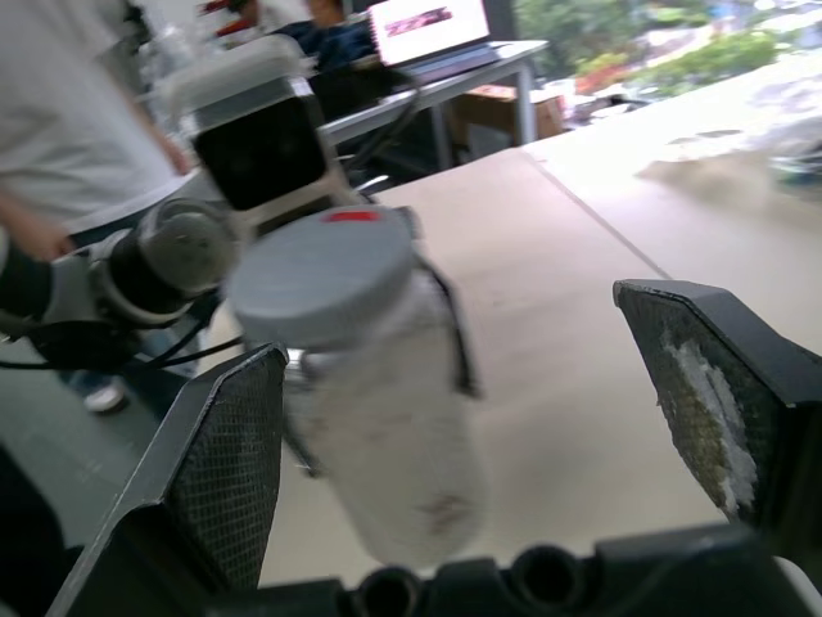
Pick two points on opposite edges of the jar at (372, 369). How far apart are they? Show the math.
Physical size ≈ 12.0 cm
Endpoints: (304, 219), (456, 553)
Size in the image = sqrt((456 - 304)^2 + (553 - 219)^2) = 367 px
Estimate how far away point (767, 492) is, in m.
0.061
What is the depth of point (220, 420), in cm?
7.3
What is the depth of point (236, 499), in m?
0.072
